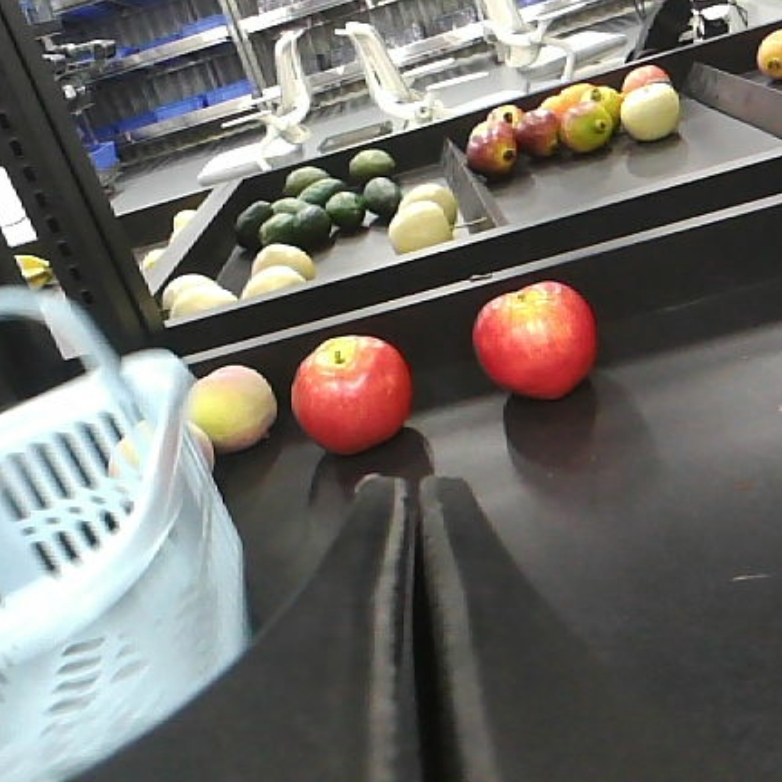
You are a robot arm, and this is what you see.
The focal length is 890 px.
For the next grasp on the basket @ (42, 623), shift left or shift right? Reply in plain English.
From what I can see, left.
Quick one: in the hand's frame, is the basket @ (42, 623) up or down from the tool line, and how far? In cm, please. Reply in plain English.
Nudge it 16.2 cm down.
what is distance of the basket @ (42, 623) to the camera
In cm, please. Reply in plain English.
About 34.9 cm from the camera.
